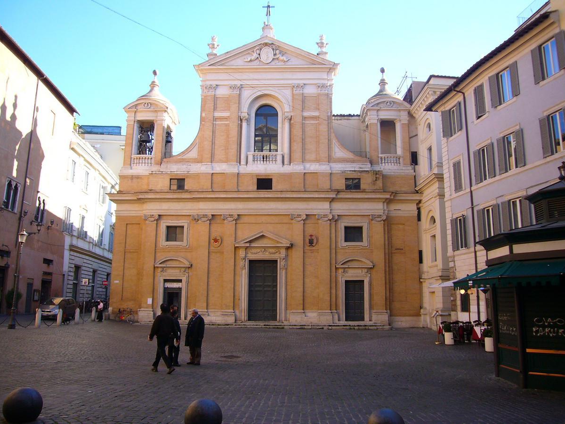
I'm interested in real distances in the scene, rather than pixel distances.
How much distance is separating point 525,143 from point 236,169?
59.8 feet

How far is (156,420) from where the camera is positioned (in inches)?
293

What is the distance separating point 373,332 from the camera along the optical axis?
27.1m

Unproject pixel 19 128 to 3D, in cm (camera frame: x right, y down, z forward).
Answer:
(-1710, -541, 3185)

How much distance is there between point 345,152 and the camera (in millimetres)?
32894

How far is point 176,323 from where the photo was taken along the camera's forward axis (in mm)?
12977

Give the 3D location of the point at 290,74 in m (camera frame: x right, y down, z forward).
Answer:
(0.57, -9.52, 33.78)

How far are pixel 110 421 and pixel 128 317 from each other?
25.5 meters

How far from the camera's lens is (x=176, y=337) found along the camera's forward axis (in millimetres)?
12469

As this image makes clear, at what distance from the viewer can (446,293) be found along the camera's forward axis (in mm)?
26833

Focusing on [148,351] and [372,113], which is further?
[372,113]

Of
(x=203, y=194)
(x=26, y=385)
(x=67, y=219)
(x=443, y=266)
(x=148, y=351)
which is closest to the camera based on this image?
(x=26, y=385)

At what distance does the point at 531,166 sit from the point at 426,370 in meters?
9.51

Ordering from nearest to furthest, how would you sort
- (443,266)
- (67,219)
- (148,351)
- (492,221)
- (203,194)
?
(148,351) < (492,221) < (443,266) < (203,194) < (67,219)

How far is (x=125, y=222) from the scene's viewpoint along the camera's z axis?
109ft

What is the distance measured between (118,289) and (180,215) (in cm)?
635

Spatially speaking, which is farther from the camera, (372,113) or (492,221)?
(372,113)

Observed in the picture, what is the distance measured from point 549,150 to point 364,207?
14956 millimetres

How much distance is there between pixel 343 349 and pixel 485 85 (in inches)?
524

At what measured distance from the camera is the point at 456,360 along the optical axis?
51.4ft

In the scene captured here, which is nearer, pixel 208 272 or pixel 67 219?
pixel 208 272

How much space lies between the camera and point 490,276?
10854 millimetres

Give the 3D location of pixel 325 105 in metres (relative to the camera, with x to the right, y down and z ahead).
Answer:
(2.90, -7.22, 33.24)
